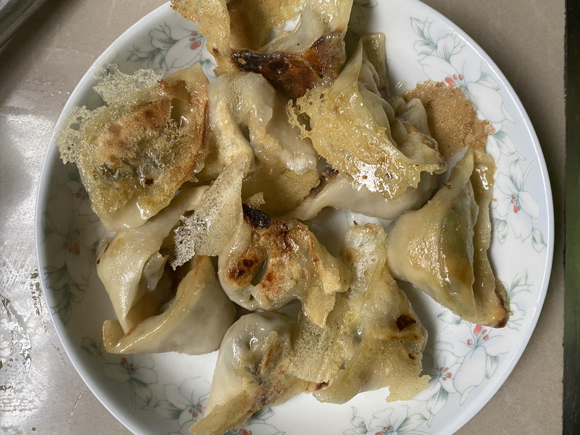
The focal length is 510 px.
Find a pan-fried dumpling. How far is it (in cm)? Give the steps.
Position in the image: (363, 332)
Endpoints: (349, 399), (378, 225)
Size in pixels = sqrt((378 - 349)^2 + (399 - 225)^2) = 176 px
True size: about 8.1 cm
Distance from the camera = focal length * true size / size in pixels = 510 * 8.1 / 176 = 23.5 cm
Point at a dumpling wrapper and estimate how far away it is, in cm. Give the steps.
Position in the image: (454, 245)
Endpoints: (461, 316), (468, 149)
Size in pixels = sqrt((468 - 461)^2 + (316 - 149)^2) = 167 px
True size: about 7.5 cm
Distance from the camera = focal length * true size / size in pixels = 510 * 7.5 / 167 = 22.9 cm
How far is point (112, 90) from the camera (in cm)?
23.1
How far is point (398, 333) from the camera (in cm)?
22.9
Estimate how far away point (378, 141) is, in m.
0.214
